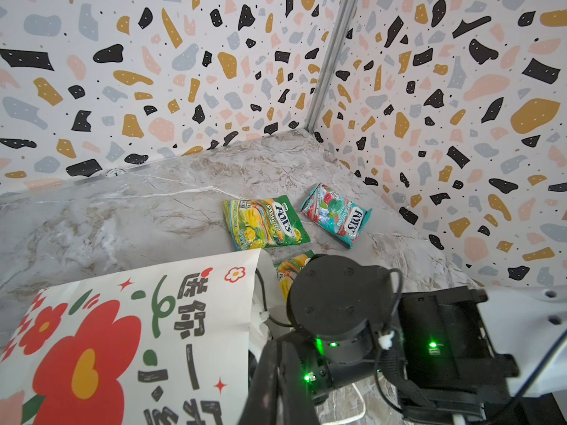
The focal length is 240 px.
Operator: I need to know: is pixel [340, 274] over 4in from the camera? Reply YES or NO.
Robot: YES
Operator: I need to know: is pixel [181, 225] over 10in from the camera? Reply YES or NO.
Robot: YES
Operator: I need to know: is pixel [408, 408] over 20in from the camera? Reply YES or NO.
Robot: NO
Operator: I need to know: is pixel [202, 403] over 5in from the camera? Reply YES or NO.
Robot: YES
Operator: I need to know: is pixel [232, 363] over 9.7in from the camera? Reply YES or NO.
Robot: NO
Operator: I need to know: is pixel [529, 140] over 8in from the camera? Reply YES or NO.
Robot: YES
